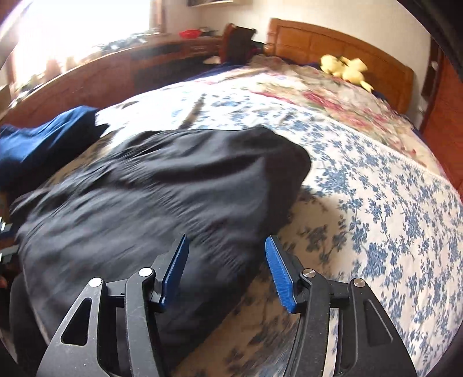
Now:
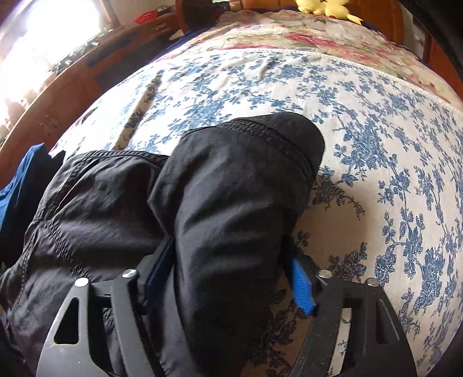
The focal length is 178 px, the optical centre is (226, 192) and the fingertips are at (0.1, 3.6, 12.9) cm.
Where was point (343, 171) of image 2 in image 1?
[318, 189]
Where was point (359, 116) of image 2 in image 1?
[337, 164]
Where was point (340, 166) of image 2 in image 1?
[317, 187]
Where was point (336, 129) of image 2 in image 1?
[319, 168]
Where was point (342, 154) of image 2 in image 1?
[319, 181]
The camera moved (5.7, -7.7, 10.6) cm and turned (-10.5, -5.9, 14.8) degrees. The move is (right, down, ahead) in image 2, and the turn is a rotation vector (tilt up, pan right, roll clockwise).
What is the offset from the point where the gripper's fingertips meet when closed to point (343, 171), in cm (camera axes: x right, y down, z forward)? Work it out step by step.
Match in image 1: (318, 189)
Lens distortion: significant, but it mostly cancels in the depth
With the camera's turn undone = (318, 189) rotated by (10.5, 5.9, -14.8) degrees = (337, 126)
Disparity in y = 126 - 171 = -45 px
Pixels from centre = 126 - 192 = -66 px
Depth = (focal length * move down - pixels from centre * move ahead) / disparity = (178 * (-7.7) - (-66) * 10.6) / (-45) = (-1370.6 - (-699.6)) / (-45) = -671 / (-45) = 14.9 cm
Right of the camera ≈ 11.6 cm
Down from the camera ≈ -2.1 cm
From the fingertips = (right, down, depth) - fingertips = (11.6, -2.1, 14.9) - (0.1, 3.6, 12.9) = (11.5, -5.7, 2.0) cm
Would the fingertips close on that exact spot? no
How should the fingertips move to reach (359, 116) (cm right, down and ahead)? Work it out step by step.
Match in image 1: (337, 164)
Lens distortion: too large to triangulate
Depth by eye ≈ 18.2 cm
Right of the camera ≈ 18.8 cm
Down from the camera ≈ -10.8 cm
From the fingertips = (right, down, depth) - fingertips = (18.8, -10.8, 18.2) - (0.1, 3.6, 12.9) = (18.7, -14.4, 5.3) cm
Would the fingertips close on that exact spot? no
